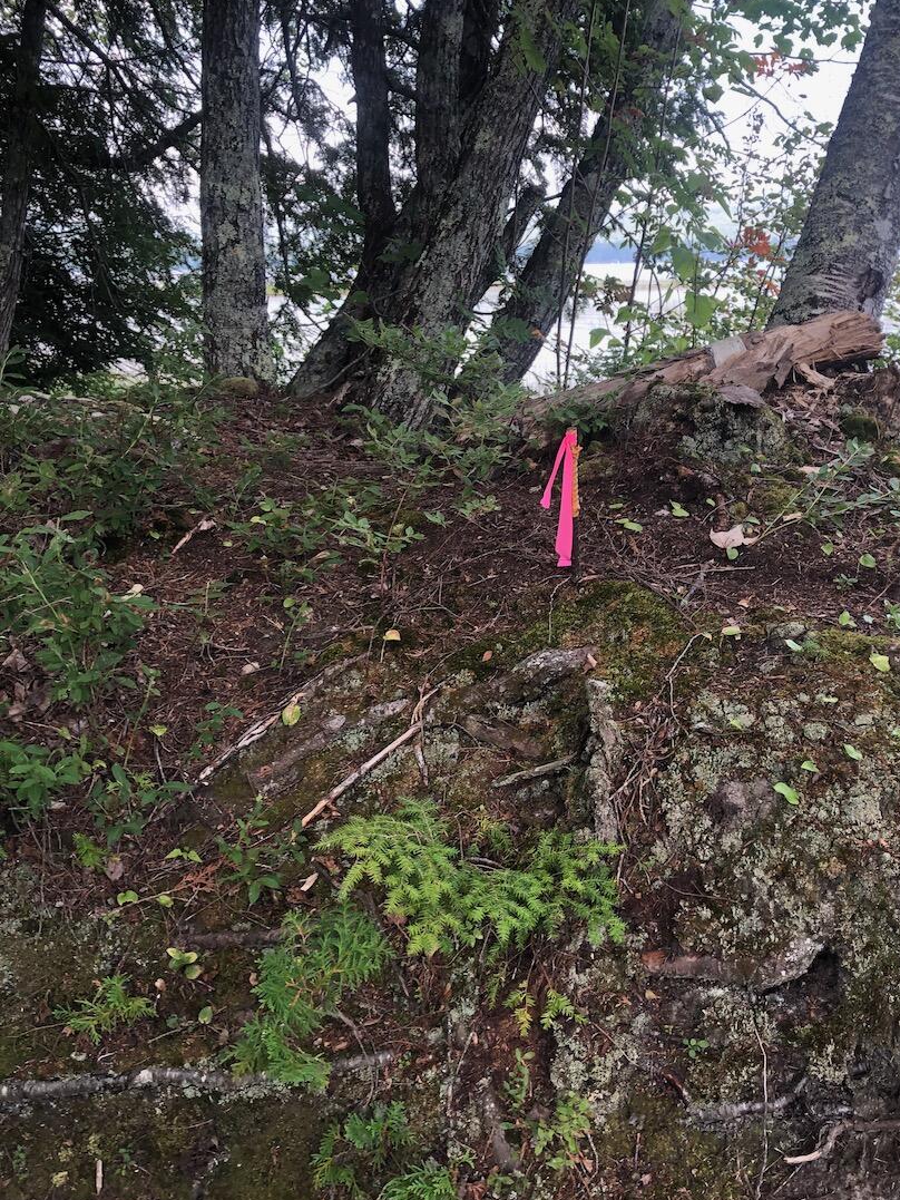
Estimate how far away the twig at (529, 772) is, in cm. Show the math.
Edges: (493, 785), (575, 760)
Physical size ≈ 14.9 cm
Size in the image = √((575 − 493)² + (785 − 760)²) = 86 px
Focal length ≈ 1150 px
Distance from the camera = focal length × physical size ÷ size in the image = 1150 × 14.9 ÷ 86 = 199.2 cm
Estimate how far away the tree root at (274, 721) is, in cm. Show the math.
Edges: (196, 782), (346, 659)
Physical size ≈ 34.4 cm
Size in the image = √((346 − 196)² + (782 − 659)²) = 194 px
Distance from the camera = focal length × physical size ÷ size in the image = 1150 × 34.4 ÷ 194 = 203.9 cm
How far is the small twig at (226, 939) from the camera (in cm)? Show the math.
Edges: (183, 943), (281, 937)
Physical size ≈ 15.9 cm
Size in the image = √((281 − 183)² + (943 − 937)²) = 98 px
Distance from the camera = focal length × physical size ÷ size in the image = 1150 × 15.9 ÷ 98 = 186.6 cm
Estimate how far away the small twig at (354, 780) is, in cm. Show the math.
Edges: (300, 824), (422, 721)
Physical size ≈ 27.7 cm
Size in the image = √((422 − 300)² + (824 − 721)²) = 160 px
Distance from the camera = focal length × physical size ÷ size in the image = 1150 × 27.7 ÷ 160 = 199.1 cm
